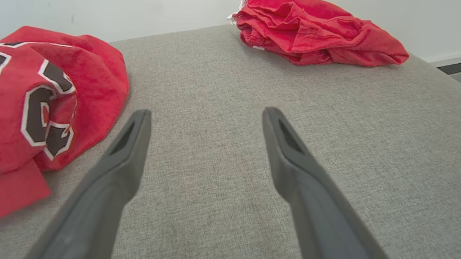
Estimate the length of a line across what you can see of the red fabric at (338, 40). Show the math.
Physical size ≈ 20.3 cm
Opposite edges: (237, 12), (406, 60)
Apparent size = sqrt((406 - 237)^2 + (60 - 12)^2) = 176 px
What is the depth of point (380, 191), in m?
0.183
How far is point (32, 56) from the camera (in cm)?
18.5
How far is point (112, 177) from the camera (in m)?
0.076
